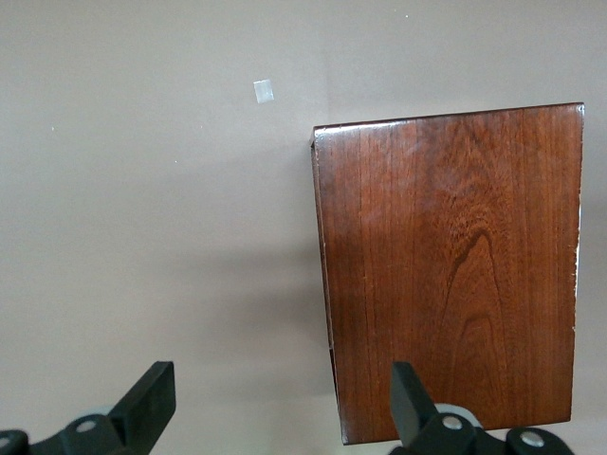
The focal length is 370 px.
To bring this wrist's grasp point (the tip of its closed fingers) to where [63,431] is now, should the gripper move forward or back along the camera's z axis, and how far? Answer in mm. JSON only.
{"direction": "back", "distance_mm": 61}

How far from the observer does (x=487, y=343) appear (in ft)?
1.26

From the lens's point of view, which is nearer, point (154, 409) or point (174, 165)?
point (154, 409)

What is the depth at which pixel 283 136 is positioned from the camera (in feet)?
1.79

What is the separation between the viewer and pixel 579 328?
2.007 ft

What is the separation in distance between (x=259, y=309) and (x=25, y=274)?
37.4 cm

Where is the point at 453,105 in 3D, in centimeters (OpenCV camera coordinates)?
(21.9, -18.7, 54.2)

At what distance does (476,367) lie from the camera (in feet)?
1.28

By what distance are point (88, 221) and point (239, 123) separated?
27.8 centimetres

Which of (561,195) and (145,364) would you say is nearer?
(561,195)

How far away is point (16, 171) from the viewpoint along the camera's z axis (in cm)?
54.7

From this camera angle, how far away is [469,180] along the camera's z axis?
353mm

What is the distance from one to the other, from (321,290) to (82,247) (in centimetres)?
38.2

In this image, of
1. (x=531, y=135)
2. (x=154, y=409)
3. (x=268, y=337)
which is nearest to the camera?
(x=154, y=409)

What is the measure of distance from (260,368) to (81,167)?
1.384ft

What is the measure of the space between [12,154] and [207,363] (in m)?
0.44

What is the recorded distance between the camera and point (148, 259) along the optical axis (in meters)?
0.57

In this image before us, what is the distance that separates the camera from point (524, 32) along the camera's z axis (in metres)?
0.53

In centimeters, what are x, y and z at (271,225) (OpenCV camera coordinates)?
(-5.4, -1.0, 57.0)

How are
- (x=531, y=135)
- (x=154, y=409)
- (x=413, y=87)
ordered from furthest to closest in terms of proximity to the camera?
(x=413, y=87) > (x=531, y=135) > (x=154, y=409)

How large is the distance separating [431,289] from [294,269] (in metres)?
0.26

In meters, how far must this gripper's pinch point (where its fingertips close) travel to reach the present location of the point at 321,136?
0.24

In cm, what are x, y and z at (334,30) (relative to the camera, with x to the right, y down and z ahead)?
(4.0, -28.6, 52.0)

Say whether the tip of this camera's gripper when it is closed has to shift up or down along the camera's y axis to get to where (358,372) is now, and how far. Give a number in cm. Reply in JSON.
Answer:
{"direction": "down", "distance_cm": 8.7}

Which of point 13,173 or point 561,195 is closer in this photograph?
point 561,195

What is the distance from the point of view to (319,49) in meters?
0.53

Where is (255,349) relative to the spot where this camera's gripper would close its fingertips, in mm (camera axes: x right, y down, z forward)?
(-74, 132, 441)
